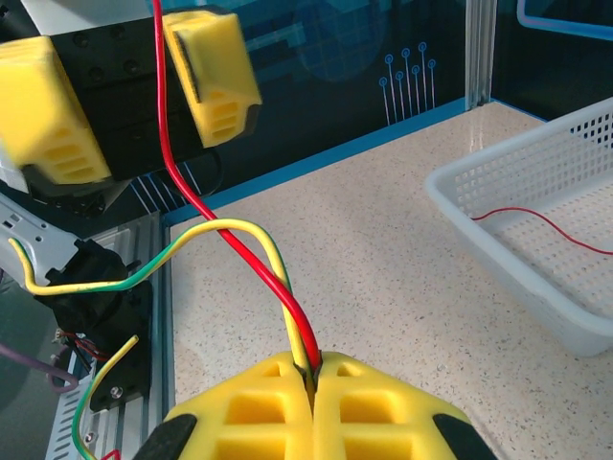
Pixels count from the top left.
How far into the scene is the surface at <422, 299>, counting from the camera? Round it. 45 centimetres
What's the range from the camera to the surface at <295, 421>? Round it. 6 centimetres
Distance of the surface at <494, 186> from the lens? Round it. 47 centimetres
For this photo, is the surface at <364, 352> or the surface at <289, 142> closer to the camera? the surface at <364, 352>
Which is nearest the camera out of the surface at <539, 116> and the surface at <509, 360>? the surface at <509, 360>
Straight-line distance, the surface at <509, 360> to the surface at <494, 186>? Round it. 22 centimetres
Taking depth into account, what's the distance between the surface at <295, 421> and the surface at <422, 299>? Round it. 41 centimetres
